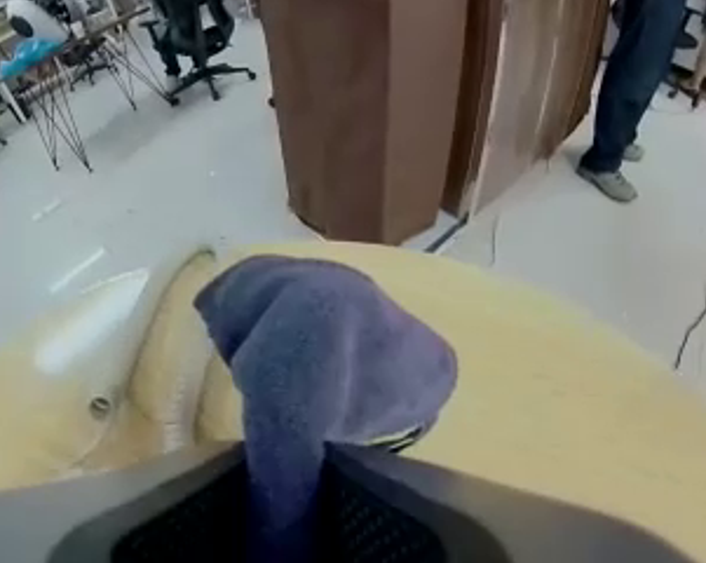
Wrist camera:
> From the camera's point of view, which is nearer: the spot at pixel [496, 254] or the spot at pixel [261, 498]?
the spot at pixel [261, 498]
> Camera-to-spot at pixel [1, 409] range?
~16.1 cm
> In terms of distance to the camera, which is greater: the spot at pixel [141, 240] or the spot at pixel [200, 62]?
the spot at pixel [200, 62]
